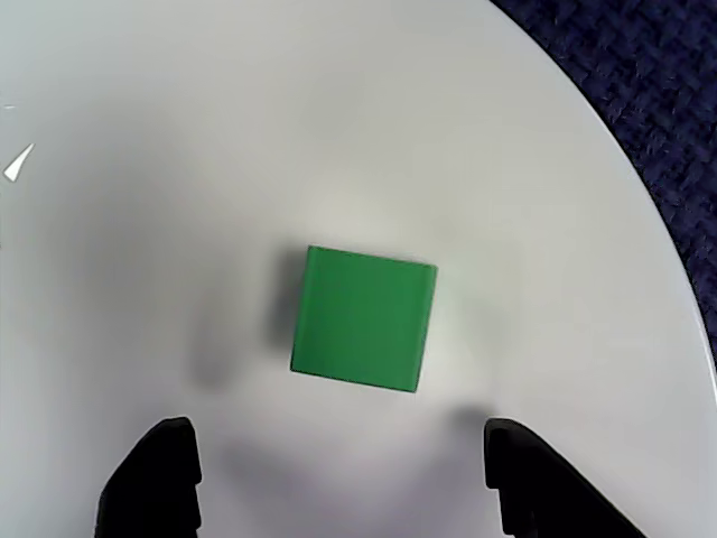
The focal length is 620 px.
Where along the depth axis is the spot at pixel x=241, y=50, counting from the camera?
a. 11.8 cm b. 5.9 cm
a.
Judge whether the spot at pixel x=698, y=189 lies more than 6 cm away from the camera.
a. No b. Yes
b.
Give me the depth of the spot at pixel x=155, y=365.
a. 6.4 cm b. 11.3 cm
b.
